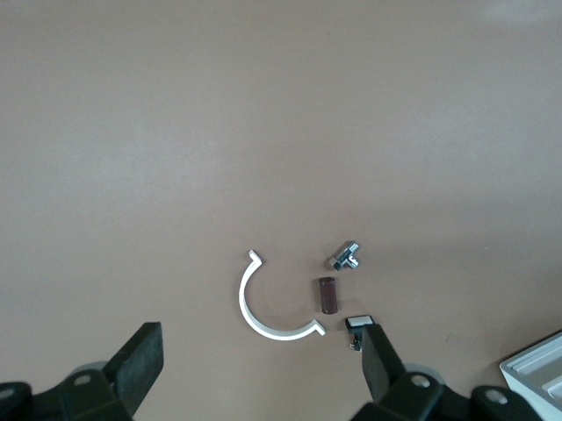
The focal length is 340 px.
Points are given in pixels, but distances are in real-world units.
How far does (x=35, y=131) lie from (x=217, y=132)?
0.311m

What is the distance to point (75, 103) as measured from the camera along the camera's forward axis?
57.7 cm

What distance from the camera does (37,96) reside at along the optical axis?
0.574 meters

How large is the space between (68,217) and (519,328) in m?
0.863

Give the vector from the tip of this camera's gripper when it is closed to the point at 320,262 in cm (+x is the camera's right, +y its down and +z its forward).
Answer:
(7.8, 2.6, 45.8)

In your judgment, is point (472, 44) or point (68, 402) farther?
point (472, 44)

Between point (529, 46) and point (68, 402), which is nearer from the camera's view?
point (68, 402)

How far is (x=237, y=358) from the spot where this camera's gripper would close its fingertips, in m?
0.517

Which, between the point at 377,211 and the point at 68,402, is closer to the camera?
the point at 68,402

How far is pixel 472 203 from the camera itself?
24.60 inches

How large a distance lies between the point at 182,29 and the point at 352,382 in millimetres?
710

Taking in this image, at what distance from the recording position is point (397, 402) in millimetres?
95

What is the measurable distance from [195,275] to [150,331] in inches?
19.22

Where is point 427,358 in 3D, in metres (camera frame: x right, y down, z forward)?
(0.275, 0.277, 0.649)

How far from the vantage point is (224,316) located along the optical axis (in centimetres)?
62.3

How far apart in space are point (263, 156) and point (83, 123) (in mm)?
314

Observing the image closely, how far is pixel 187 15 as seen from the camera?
572 mm

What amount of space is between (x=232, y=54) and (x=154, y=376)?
1.834ft

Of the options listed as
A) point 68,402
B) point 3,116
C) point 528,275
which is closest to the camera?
point 68,402

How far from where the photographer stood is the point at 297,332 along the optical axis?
0.618 meters

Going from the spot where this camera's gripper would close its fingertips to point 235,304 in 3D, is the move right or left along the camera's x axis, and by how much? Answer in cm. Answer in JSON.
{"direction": "left", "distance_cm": 7.7}

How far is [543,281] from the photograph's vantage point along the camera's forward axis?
646 mm

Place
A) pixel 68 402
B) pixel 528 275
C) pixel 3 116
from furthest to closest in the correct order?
pixel 528 275 > pixel 3 116 > pixel 68 402

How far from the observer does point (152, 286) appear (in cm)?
61.3

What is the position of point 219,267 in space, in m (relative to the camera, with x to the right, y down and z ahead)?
(-0.115, 0.097, 0.615)

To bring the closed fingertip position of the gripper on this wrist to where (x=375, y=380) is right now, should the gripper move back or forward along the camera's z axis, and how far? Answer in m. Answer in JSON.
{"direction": "back", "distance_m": 0.031}

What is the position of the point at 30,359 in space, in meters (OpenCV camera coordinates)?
(-0.462, 0.264, 0.615)
